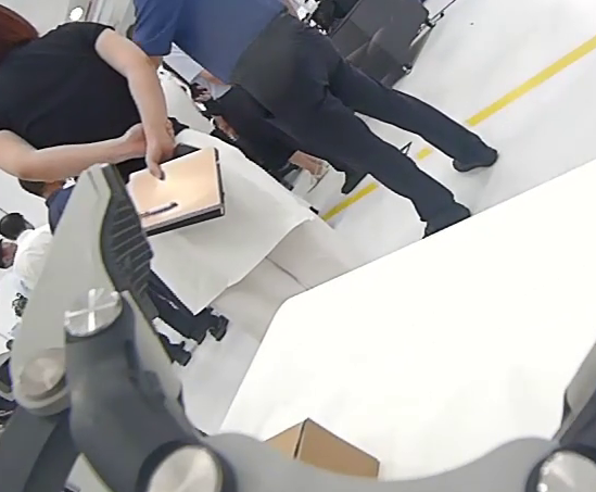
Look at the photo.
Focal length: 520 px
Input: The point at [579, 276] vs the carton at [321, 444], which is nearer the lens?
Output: The point at [579, 276]
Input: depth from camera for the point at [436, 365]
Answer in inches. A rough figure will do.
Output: About 19 in
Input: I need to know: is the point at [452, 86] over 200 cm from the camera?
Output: Yes
